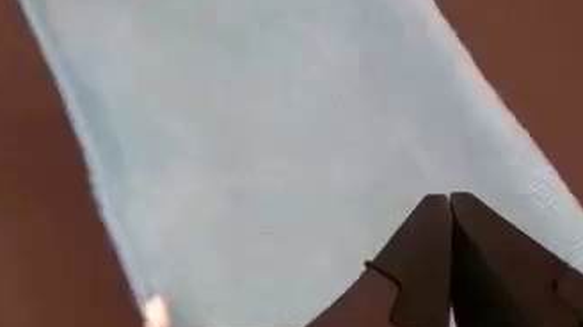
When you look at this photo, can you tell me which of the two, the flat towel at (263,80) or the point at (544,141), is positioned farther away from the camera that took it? flat towel at (263,80)
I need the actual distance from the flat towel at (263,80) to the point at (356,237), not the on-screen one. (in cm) 7
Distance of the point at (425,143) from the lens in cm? 21
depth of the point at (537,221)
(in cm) 19
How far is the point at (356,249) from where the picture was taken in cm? 21
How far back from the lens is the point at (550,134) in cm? 19
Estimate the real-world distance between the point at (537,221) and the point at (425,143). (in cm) 5
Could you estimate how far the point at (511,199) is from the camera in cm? 19
